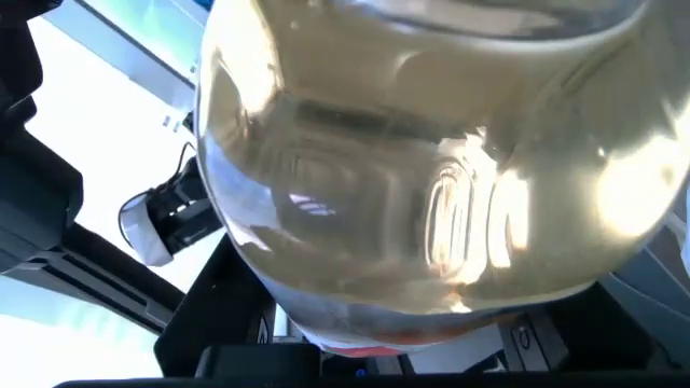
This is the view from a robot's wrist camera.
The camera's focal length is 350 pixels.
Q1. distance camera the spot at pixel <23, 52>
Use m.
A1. 0.22 meters.

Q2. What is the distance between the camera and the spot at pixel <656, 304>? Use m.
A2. 0.96 meters.

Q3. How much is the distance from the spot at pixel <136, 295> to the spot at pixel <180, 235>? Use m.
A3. 0.35 meters.

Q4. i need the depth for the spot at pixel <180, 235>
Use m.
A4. 0.64 meters.

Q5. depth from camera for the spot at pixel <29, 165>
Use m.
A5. 0.23 meters.

